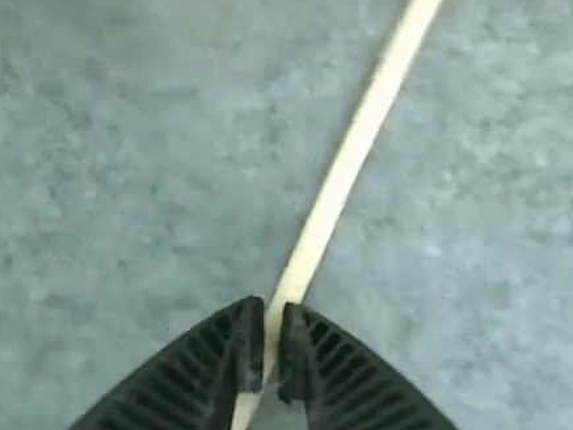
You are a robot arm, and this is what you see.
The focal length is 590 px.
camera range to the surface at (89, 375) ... 5.8 inches
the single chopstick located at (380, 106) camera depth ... 5.5 inches
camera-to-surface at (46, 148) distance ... 5.9 inches
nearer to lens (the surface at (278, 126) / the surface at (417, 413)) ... the surface at (417, 413)
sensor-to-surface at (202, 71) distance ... 5.8 inches
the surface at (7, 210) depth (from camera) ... 6.0 inches
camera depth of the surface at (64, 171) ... 5.9 inches
